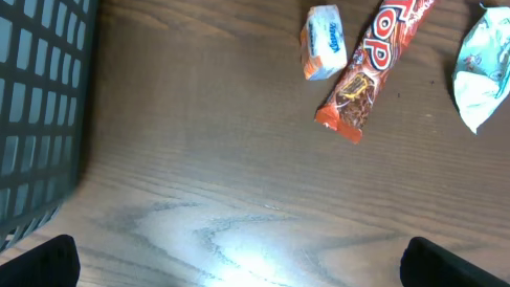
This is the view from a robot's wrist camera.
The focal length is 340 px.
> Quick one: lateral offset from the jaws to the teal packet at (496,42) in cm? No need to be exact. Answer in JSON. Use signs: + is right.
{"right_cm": 24}
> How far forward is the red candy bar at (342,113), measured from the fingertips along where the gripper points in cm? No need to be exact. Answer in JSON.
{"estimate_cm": 24}
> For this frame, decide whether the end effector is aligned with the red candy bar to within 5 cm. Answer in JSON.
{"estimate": false}
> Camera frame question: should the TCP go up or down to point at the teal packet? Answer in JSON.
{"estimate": "up"}
